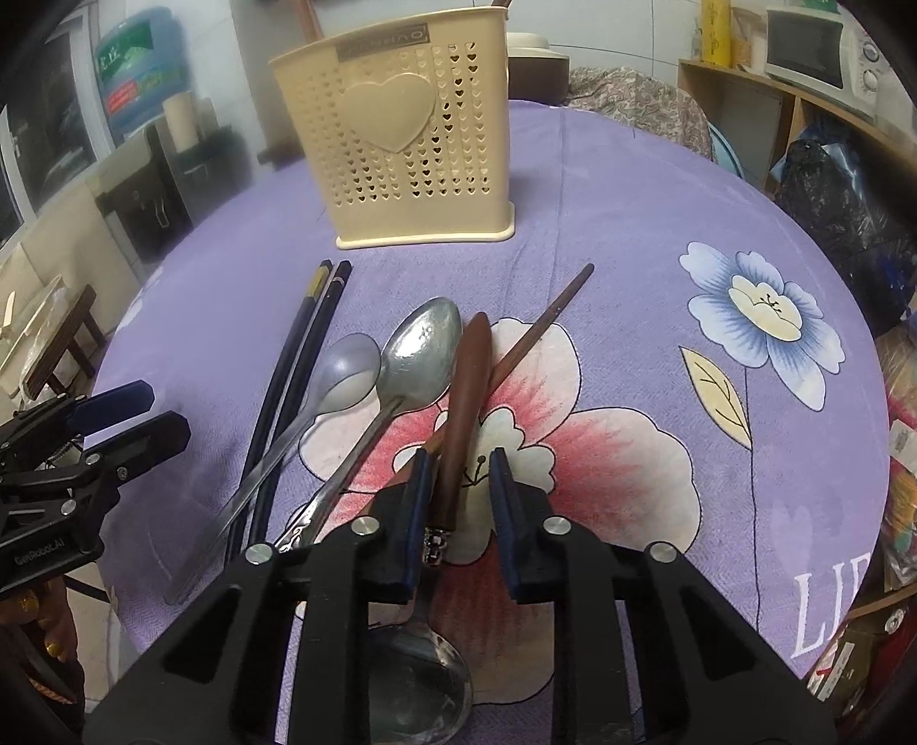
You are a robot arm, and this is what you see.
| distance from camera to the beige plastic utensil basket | 16.5 cm |
